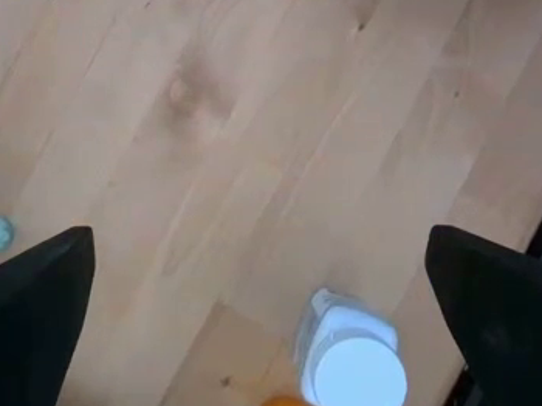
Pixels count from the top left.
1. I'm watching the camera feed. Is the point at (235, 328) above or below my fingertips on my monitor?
Below.
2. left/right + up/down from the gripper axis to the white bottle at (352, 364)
Right by 0.050m / down by 0.098m.
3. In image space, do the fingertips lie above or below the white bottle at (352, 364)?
Above.
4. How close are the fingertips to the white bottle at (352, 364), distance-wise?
About 0.134m.
